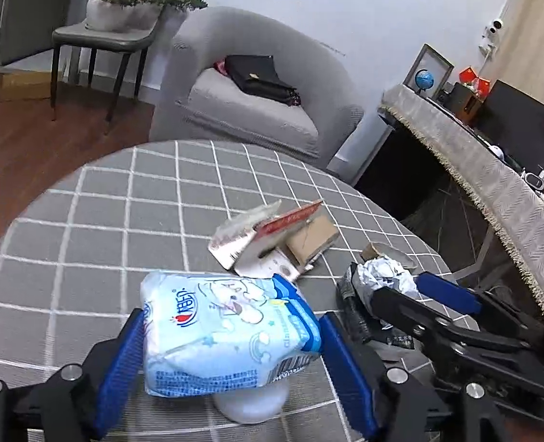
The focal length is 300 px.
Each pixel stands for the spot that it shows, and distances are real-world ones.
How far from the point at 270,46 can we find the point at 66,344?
4.743 ft

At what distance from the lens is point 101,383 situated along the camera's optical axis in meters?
0.062

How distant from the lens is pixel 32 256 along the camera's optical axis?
5.17 inches

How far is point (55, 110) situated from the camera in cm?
108.1

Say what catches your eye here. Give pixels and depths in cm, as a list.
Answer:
- blue tissue pack [231,333]: 9.9 cm
- worktop [82,247]: 15.5 cm

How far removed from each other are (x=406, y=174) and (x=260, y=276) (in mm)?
1530

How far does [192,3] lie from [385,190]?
4.487 feet

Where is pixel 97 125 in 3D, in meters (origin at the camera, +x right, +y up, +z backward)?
(-0.777, 0.452, -1.127)

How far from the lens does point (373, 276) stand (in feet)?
0.629

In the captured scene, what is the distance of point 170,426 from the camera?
4.27 inches

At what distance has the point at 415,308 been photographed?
0.143 metres

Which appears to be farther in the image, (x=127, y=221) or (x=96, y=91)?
(x=96, y=91)

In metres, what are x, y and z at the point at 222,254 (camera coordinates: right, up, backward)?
(-0.035, -0.023, -0.205)

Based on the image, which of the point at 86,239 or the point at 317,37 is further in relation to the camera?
the point at 317,37

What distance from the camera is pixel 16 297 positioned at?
0.110 m

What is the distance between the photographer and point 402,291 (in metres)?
0.184

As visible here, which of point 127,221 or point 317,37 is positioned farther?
point 317,37

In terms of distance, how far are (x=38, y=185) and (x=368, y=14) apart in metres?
1.677
